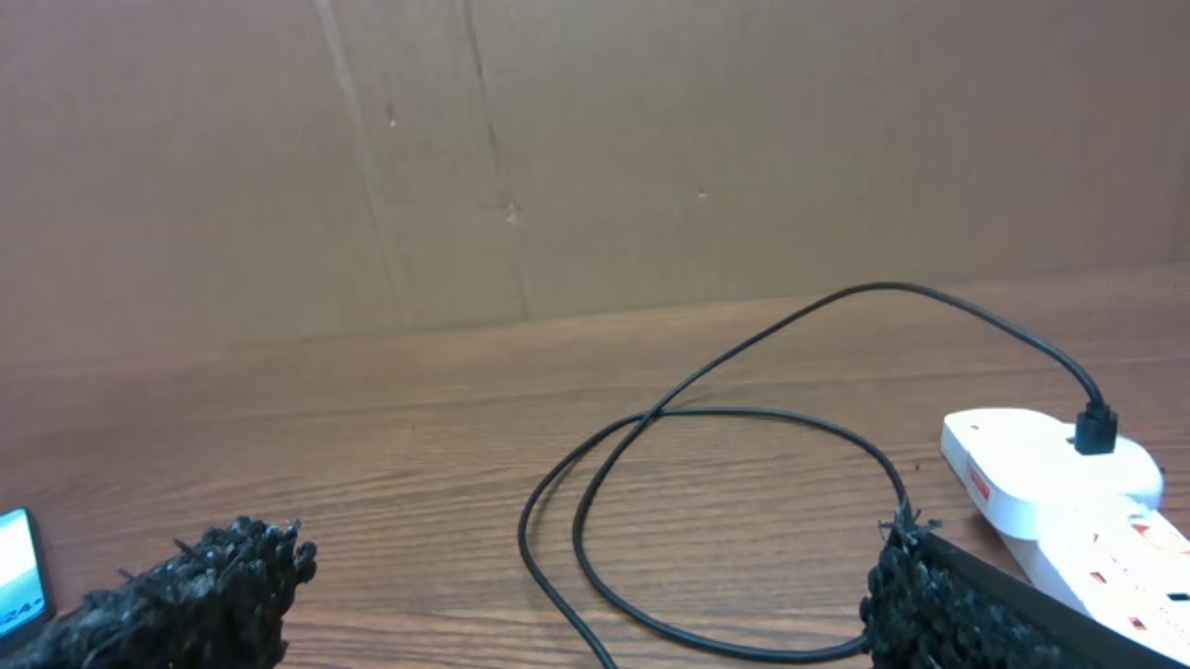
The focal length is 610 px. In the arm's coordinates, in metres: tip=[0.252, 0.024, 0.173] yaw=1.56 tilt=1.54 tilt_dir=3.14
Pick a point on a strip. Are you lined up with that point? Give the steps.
Strip: pixel (1042, 472)
Going straight down, the gripper lands: below the picture
Gap right in the picture ≈ 0.187 m
Gap up in the picture ≈ 0.149 m
Picture right, in the arm's axes = (cos(yaw), sin(yaw)) = (cos(1.56), sin(1.56)) = (0.011, 1.000)
Picture up, in the arm's axes = (-sin(yaw), cos(yaw)) = (-1.000, 0.011)
Move = gap right · picture right + gap up · picture up = 0.187 · (0.011, 1.000) + 0.149 · (-1.000, 0.011) = (-0.147, 0.189) m
Goal = tip + move = (0.252, 0.024) + (-0.147, 0.189) = (0.105, 0.213) m
Length of the move = √((-0.147)² + 0.189²) = 0.239 m
Lined up (within 0.02 m)? 0.239 ≥ 0.02, so no
